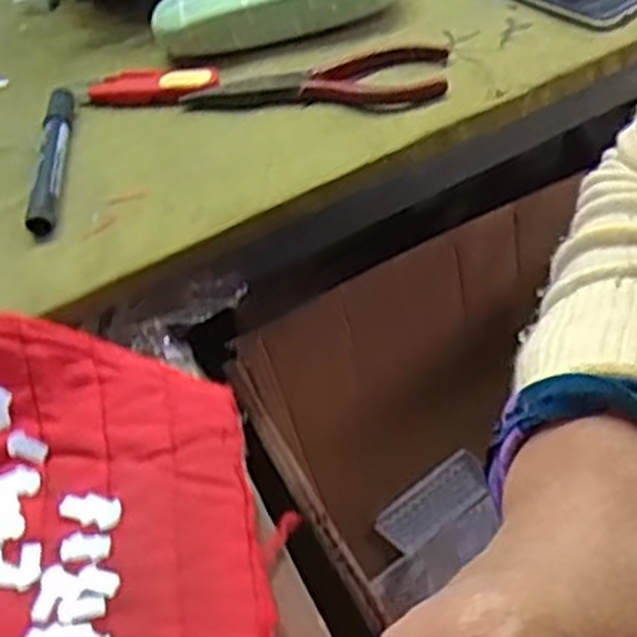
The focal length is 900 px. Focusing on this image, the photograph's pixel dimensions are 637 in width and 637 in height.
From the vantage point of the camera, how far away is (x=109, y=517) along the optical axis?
376 millimetres

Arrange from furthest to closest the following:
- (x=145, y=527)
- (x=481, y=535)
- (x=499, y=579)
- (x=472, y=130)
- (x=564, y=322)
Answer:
1. (x=481, y=535)
2. (x=472, y=130)
3. (x=145, y=527)
4. (x=564, y=322)
5. (x=499, y=579)

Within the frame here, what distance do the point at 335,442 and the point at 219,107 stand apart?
0.393m

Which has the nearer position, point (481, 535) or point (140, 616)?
point (140, 616)

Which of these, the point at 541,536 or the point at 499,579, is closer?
the point at 499,579

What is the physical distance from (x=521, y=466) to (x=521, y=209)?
551 mm

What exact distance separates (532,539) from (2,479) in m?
0.260

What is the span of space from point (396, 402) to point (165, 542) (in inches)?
19.41

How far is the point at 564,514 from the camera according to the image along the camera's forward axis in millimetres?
233

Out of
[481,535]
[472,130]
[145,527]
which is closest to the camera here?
[145,527]

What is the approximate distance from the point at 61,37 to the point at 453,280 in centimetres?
37.9

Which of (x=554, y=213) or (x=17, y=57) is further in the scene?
(x=554, y=213)

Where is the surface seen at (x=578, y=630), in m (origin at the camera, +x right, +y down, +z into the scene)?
(0.054, 0.065, 0.189)

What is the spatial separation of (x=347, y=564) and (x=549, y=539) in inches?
14.93

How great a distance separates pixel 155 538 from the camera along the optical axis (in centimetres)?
36.7

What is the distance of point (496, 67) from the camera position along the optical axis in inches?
19.41

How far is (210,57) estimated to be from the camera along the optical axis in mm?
555

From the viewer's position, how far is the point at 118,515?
37.7 centimetres

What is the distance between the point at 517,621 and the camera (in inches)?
7.25

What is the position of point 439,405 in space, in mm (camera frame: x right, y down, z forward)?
(118, 84, 872)

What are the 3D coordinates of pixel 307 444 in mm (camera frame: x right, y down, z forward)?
(-9, 111, 810)

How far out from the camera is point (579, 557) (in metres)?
0.210

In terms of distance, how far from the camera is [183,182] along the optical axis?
482 millimetres
